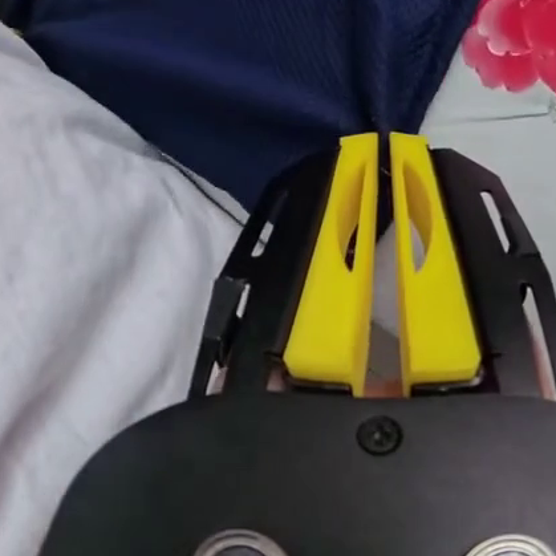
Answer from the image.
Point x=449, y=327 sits 6.6 cm from the camera.
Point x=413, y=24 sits 13.3 cm from the camera.
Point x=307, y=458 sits 5.4 cm from the camera.
